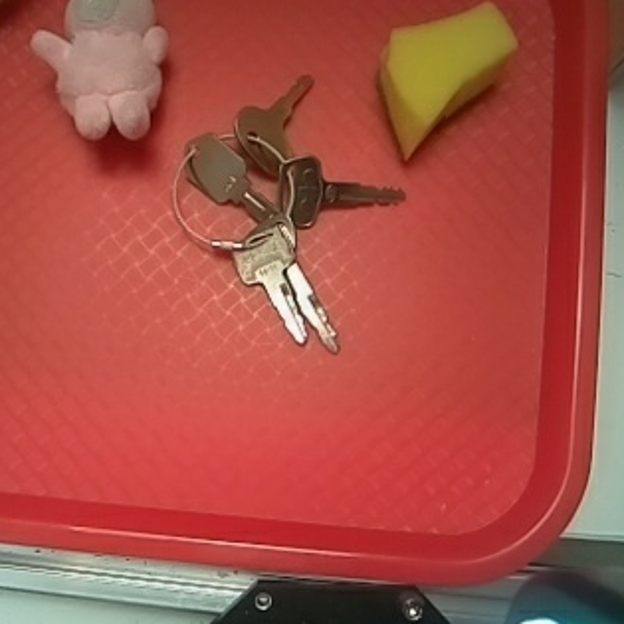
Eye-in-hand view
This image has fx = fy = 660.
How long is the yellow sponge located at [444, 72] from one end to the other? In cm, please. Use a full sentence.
Based on the photo, the length of the yellow sponge located at [444, 72] is estimated at 6 centimetres.

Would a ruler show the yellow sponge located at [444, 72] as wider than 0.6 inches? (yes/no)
yes

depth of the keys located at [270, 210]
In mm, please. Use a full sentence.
In camera coordinates, the keys located at [270, 210] has a depth of 280 millimetres.

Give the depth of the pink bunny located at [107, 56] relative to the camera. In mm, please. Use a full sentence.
The pink bunny located at [107, 56] appears at a camera distance of 260 millimetres.

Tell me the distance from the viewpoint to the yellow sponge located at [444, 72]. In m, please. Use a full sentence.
The camera is separated from the yellow sponge located at [444, 72] by 0.26 metres.

